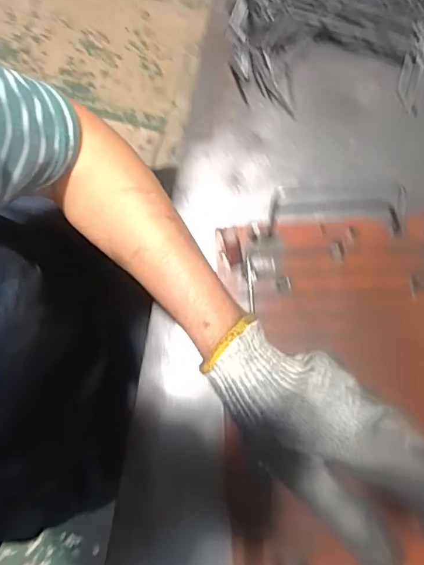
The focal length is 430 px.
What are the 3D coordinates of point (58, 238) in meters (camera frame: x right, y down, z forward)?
(-0.181, -0.055, 0.489)

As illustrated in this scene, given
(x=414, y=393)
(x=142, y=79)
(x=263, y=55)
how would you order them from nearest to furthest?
(x=414, y=393) → (x=263, y=55) → (x=142, y=79)

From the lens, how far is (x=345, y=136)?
0.47 m

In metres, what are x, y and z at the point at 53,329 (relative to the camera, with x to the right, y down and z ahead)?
(-0.127, 0.034, 0.341)

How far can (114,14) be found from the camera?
4.052 ft

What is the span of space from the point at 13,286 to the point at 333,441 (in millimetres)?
213

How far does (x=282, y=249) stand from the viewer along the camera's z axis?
17.44 inches

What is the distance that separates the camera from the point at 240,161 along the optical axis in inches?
18.38

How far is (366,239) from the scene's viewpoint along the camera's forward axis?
1.468 feet

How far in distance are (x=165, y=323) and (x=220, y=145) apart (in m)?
0.20

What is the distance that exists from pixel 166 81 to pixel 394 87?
90.7cm

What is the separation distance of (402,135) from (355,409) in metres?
0.33

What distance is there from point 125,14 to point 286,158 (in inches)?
43.26

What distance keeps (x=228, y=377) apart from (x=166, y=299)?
6.4cm

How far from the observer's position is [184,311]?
0.29 m

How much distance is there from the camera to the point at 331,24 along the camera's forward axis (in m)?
0.46

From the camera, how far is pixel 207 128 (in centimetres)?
47.2

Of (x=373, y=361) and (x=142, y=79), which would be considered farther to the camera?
(x=142, y=79)

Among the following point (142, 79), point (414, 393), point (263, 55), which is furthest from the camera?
point (142, 79)

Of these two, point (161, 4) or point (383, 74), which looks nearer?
point (383, 74)

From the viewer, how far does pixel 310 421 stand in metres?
0.27

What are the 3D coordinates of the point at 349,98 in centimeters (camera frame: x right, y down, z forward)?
(15.0, -20.8, 47.7)

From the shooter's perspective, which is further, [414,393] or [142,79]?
[142,79]
